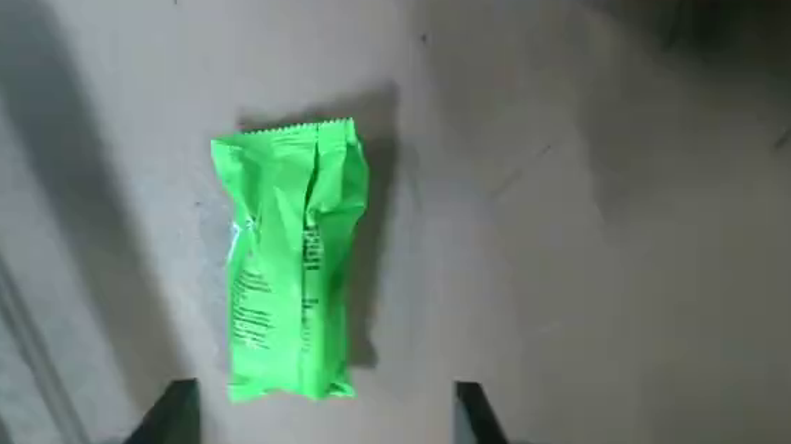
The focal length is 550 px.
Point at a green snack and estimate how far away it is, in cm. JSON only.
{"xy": [290, 258], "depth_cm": 19.8}
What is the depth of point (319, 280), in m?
0.198
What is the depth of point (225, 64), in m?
0.212
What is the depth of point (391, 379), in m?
0.248
